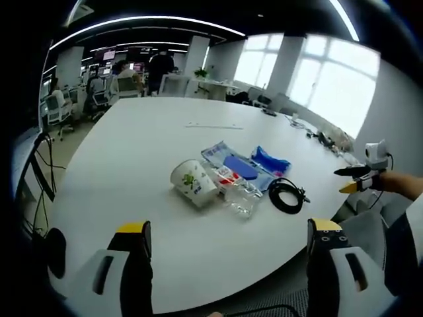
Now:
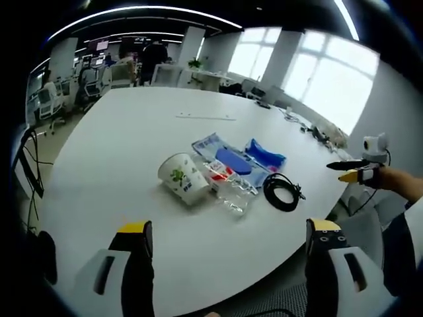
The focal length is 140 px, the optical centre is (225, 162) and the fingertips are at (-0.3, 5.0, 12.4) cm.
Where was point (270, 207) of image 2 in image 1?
[275, 209]
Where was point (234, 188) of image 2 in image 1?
[241, 191]
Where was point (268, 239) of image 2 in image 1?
[272, 239]
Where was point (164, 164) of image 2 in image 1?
[176, 169]
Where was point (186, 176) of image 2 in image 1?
[196, 180]
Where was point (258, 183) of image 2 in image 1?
[263, 187]
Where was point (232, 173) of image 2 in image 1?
[239, 177]
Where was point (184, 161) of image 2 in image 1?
[194, 166]
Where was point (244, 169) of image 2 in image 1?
[251, 174]
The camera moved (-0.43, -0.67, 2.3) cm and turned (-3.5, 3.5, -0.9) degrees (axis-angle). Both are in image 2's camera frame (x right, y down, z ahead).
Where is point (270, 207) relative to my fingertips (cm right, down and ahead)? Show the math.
Match in image 1: (275, 209)
Lens distortion: small
With the camera's turn undone = (275, 209) rotated by (3.5, -3.5, 0.9) degrees = (264, 200)
Parallax in y = 200 − 207 = -7 px, too small to triangulate
Estimated depth ≈ 30.4 cm
Right of the camera ≈ 10.5 cm
Down from the camera ≈ 10.3 cm
From the fingertips = (right, down, depth) − fingertips = (10.5, 10.3, 30.4) − (-0.3, 5.0, 12.4) = (10.8, 5.3, 18.0) cm
Would the fingertips close on that exact spot? no
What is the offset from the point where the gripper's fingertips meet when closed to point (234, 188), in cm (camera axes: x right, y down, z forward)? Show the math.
Match in image 1: (241, 191)
Lens distortion: small
With the camera's turn undone = (241, 191) rotated by (3.5, -3.5, 0.9) degrees = (232, 182)
Parallax in y = 182 − 188 = -6 px, too small to triangulate
Estimated depth ≈ 25.8 cm
Right of the camera = (x − centre x) × depth ÷ focal length = (234 − 225) × 25.8 ÷ 140 = 1.7 cm
Down from the camera = (y − centre y) × depth ÷ focal length = (188 − 162) × 25.8 ÷ 140 = 4.8 cm
From the fingertips = (right, down, depth) − fingertips = (1.7, 4.8, 25.8) − (-0.3, 5.0, 12.4) = (2.0, -0.2, 13.4) cm
Would the fingertips close on that exact spot? no
